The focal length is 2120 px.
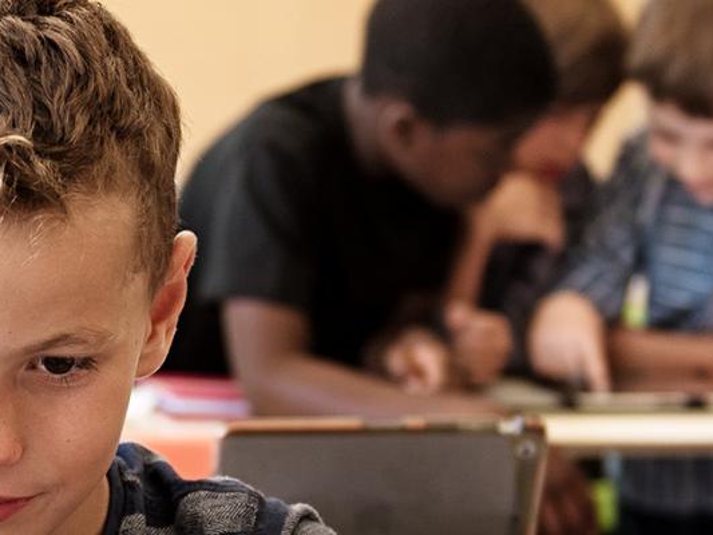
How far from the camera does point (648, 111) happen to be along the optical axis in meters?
3.44

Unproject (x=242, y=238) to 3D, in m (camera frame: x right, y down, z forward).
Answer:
(-0.15, -0.04, 2.79)

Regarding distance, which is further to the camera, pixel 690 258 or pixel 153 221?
pixel 690 258

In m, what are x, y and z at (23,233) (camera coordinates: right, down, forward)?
(-0.16, -0.02, 1.04)

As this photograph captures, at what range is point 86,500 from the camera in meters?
1.19

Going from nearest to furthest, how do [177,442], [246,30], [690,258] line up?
[177,442] < [690,258] < [246,30]

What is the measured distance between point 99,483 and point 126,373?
0.09 m

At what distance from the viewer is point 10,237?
103 cm

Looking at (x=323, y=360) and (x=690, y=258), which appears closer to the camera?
(x=323, y=360)

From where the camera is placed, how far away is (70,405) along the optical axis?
108 centimetres

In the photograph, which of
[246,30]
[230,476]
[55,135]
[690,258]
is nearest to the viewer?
[55,135]

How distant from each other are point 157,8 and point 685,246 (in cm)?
299

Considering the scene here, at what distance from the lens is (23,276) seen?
3.40 ft

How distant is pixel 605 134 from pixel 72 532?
5.28 metres

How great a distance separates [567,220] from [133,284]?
2.32m

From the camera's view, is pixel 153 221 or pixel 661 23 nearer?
pixel 153 221

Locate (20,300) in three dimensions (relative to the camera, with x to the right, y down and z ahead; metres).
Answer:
(-0.16, 0.02, 1.04)

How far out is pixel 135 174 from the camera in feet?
3.59

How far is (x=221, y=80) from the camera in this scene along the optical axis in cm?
627

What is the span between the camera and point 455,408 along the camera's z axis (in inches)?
111

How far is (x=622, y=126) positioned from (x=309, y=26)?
95 centimetres

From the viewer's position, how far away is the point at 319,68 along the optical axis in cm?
632

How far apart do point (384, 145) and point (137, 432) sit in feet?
2.58
